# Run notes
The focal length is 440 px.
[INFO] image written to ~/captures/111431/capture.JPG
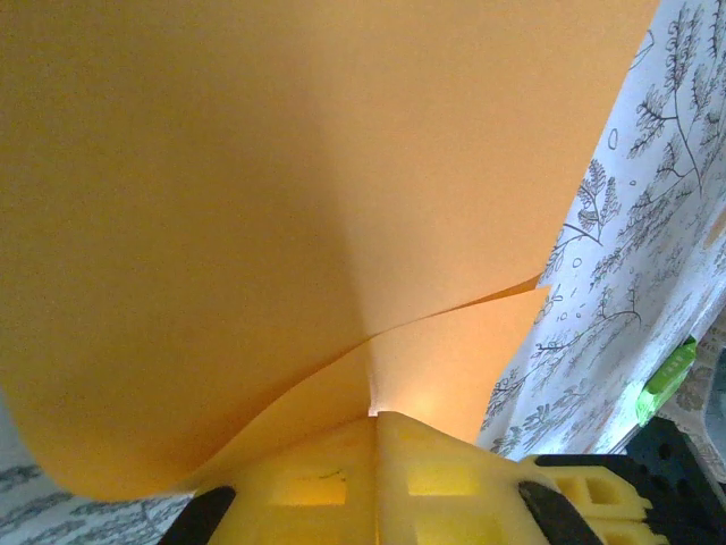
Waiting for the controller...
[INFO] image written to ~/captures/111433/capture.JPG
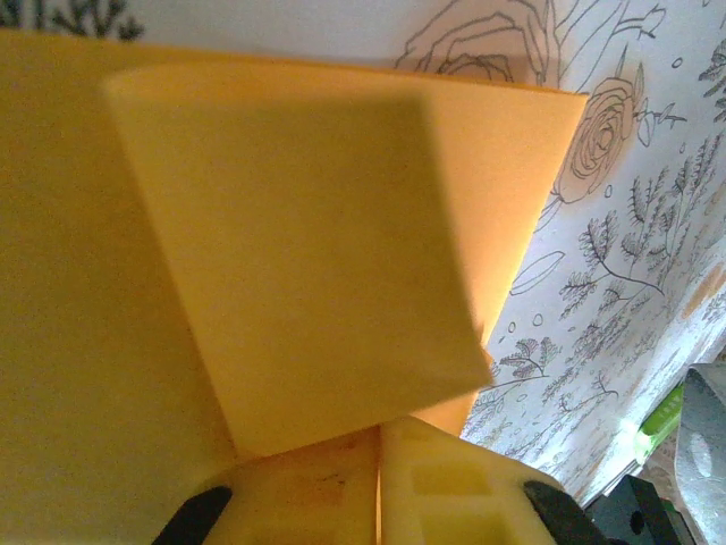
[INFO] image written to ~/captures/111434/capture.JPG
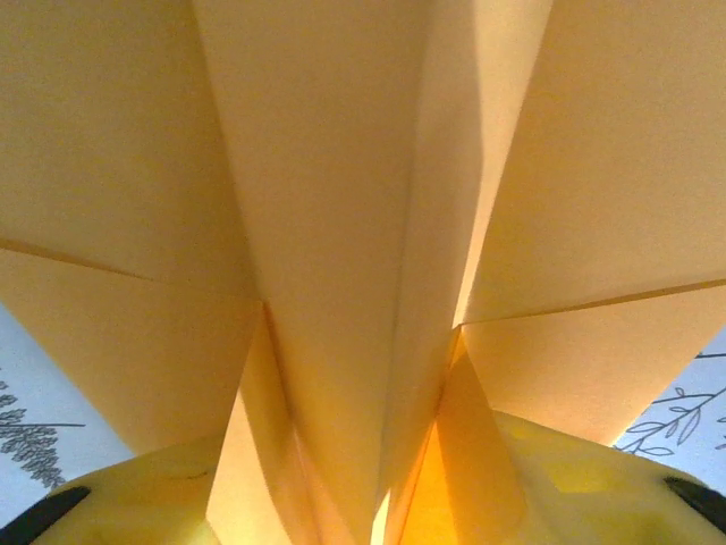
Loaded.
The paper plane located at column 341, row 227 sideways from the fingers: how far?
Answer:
0.7 cm left
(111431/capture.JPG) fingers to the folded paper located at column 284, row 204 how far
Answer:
about 6.0 cm
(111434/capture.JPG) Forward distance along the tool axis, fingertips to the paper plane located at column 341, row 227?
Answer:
about 0.7 cm
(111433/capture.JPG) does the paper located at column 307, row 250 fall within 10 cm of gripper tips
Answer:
yep
